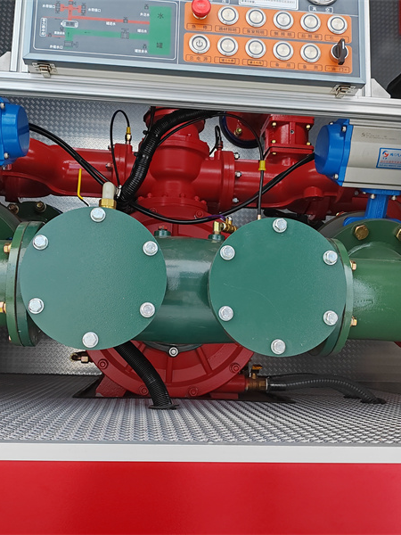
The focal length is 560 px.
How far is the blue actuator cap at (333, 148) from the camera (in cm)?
136.0
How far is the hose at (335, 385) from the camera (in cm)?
147.1
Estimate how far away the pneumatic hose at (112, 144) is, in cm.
141.1
